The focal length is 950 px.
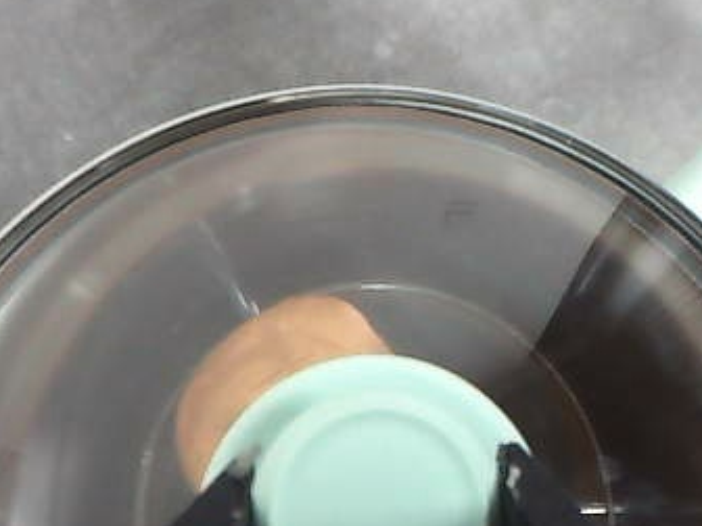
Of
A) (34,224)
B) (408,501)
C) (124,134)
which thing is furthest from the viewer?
(124,134)

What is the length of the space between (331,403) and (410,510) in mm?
15

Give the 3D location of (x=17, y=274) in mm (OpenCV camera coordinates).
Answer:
(-59, 2, 171)

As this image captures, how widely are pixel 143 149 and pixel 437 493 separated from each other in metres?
0.098

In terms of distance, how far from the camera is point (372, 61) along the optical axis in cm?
34.3

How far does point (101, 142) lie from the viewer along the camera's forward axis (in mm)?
335

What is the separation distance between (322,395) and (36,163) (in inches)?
9.55

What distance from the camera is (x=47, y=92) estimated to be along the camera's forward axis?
33.9 cm

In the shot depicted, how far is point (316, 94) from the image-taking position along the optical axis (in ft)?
0.592

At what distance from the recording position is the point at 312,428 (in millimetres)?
108

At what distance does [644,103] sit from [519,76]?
4.6cm

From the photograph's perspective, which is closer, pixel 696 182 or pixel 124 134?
pixel 696 182

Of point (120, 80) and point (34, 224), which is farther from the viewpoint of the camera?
point (120, 80)

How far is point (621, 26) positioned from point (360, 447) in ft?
0.915

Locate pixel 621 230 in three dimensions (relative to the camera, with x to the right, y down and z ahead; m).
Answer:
(0.052, -0.006, 0.181)

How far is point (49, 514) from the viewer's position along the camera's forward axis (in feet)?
0.565

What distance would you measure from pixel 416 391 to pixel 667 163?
0.805 ft

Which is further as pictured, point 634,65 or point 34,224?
point 634,65

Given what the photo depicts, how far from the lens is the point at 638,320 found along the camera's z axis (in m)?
0.184

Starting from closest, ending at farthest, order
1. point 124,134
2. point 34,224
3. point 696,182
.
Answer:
point 34,224 → point 696,182 → point 124,134

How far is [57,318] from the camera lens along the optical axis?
0.175 meters

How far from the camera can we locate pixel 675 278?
17.8 cm

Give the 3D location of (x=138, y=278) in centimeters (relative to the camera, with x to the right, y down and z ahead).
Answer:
(-4.0, 0.3, 18.1)
